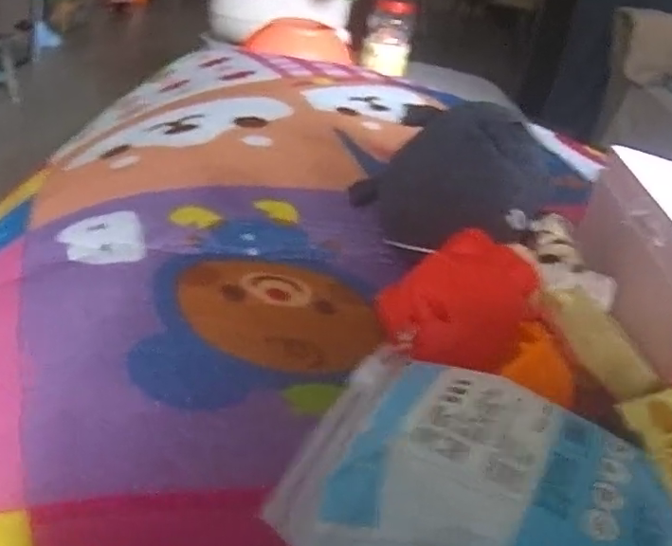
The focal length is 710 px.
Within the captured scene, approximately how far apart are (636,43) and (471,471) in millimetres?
2026

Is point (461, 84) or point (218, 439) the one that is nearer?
point (218, 439)

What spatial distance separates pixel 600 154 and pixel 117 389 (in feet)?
1.61

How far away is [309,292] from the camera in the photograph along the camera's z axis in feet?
0.99

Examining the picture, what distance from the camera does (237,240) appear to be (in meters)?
0.32

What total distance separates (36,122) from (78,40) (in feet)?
3.98

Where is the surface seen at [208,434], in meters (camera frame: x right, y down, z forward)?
(-0.039, 0.049, 0.210)

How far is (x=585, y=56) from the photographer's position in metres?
2.11

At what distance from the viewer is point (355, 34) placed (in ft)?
4.30

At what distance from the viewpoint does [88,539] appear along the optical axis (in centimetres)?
16.4

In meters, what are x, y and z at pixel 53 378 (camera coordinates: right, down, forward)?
(-0.093, 0.032, 0.218)

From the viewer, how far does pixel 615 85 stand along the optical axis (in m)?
2.03

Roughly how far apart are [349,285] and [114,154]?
0.19 meters

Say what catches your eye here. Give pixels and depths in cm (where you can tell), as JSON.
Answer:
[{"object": "red toy", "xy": [463, 305], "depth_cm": 24.2}, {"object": "jar", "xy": [392, 35], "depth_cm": 126.5}, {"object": "orange bowl", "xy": [298, 40]}, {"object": "colourful play mat", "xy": [151, 334], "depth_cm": 24.9}, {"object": "black plush", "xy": [463, 163], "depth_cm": 32.2}]

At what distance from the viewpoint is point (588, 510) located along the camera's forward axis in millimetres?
155

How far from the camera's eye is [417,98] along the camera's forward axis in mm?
560
